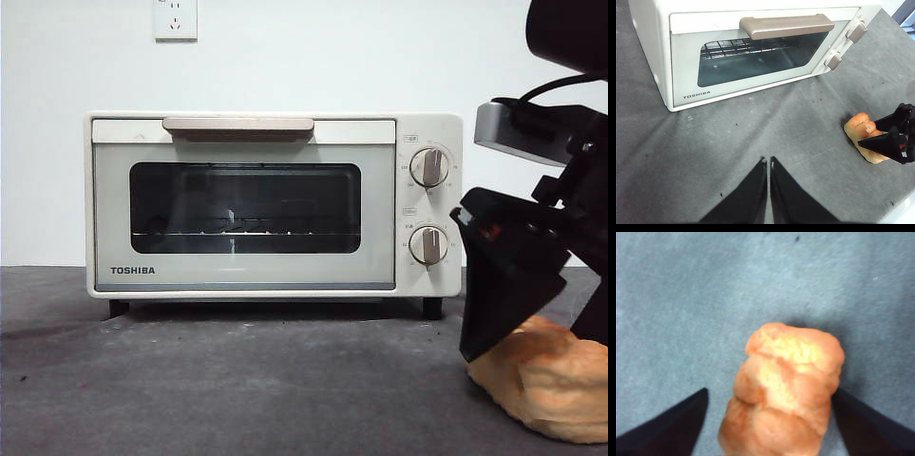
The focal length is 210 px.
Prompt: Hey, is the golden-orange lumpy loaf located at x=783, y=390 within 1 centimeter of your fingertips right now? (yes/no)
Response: no

